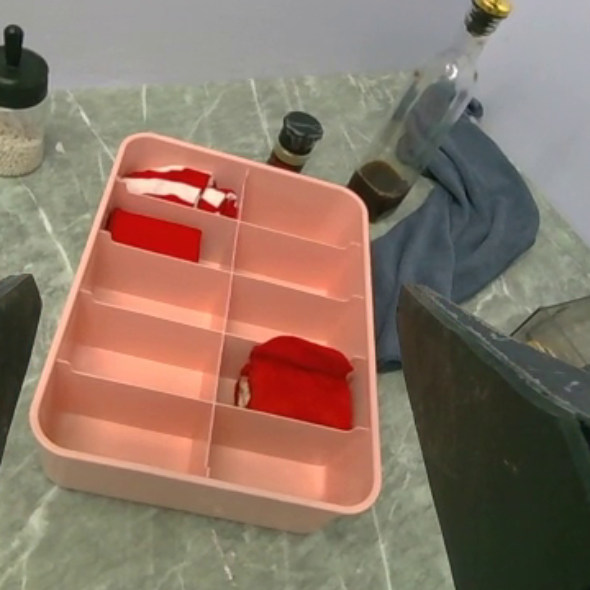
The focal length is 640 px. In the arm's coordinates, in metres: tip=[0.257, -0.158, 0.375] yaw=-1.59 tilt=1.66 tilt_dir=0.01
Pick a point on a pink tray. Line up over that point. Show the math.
Pink tray: at (136, 420)
Going straight down, the gripper lands: below the image
Gap right in the image ≈ 0.022 m
Gap up in the image ≈ 0.136 m
Image right, in the arm's axes = (cos(yaw), sin(yaw)) = (cos(-1.59), sin(-1.59)) = (-0.019, -1.000)
Image up, in the arm's axes = (-sin(yaw), cos(yaw)) = (1.000, -0.019)
Move = gap right × image right + gap up × image up = 0.022 × (-0.019, -1.000) + 0.136 × (1.000, -0.019) = (0.136, -0.025) m
Target = tip + move = (0.257, -0.158) + (0.136, -0.025) = (0.393, -0.183) m
Length of the move = √(0.136² + (-0.025)²) = 0.138 m
Lined up already (within 0.02 m)? 0.138 ≥ 0.02, so no
